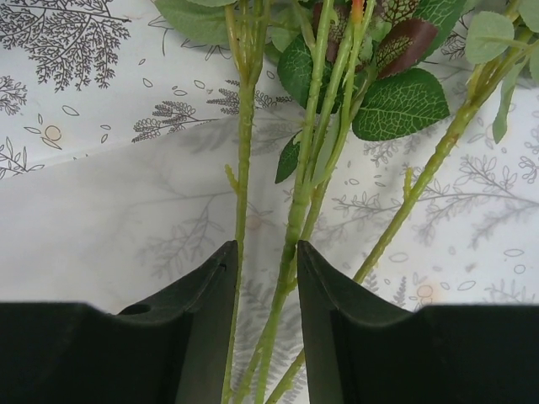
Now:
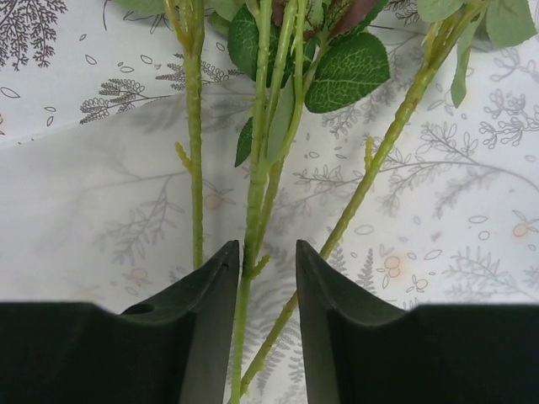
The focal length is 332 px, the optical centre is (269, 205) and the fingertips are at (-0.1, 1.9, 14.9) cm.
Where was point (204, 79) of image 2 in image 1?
[254, 105]
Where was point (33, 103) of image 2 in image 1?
[90, 120]
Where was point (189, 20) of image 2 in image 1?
[247, 52]
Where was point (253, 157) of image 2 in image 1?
[298, 179]
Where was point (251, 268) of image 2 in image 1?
[285, 284]
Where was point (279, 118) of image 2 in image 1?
[325, 144]
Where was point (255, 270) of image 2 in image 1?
[289, 286]
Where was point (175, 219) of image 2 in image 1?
[215, 237]
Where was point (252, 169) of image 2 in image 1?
[295, 190]
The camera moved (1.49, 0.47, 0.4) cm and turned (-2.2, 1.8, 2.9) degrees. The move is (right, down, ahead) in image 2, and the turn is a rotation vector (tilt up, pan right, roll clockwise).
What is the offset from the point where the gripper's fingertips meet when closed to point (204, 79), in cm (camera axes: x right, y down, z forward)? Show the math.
Match in image 1: (254, 105)
Lens distortion: small
Corrected for the turn = (254, 105) rotated by (2.2, -1.8, -2.9) degrees = (238, 92)
Shift in x = 238 - 204 = 34 px
Pixels from centre = 238 - 269 = -31 px
Depth = (focal length * move right - pixels from centre * move ahead) / shift = (332 * 1.49 - (-31) * 0.4) / 34 = (494.68 - (-12.4)) / 34 = 507.08 / 34 = 14.9 cm
Right of the camera = (x - centre x) * depth / focal length = (204 - 269) * 14.9 / 332 = -2.9 cm
Down from the camera = (y - centre y) * depth / focal length = (79 - 205) * 14.9 / 332 = -5.7 cm
Offset = (right, down, depth) - fingertips = (-2.9, -5.7, 14.9) - (-0.1, 1.9, 14.9) = (-2.8, -7.6, 0.0) cm
Between the fingers? no
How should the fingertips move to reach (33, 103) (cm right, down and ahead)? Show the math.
Match in image 1: (90, 120)
Lens distortion: small
Corrected for the turn = (90, 120) rotated by (2.2, -1.8, -2.9) degrees = (70, 114)
Shift in x = 70 - 33 = 37 px
Pixels from centre = 70 - 269 = -199 px
Depth = (focal length * move right - pixels from centre * move ahead) / shift = (332 * 1.49 - (-199) * 0.4) / 37 = (494.68 - (-79.6)) / 37 = 574.28 / 37 = 15.5 cm
Right of the camera ~ -11.2 cm
Down from the camera ~ -4.9 cm
Offset = (right, down, depth) - fingertips = (-11.2, -4.9, 15.5) - (-0.1, 1.9, 14.9) = (-11.1, -6.8, 0.6) cm
Between the fingers? no
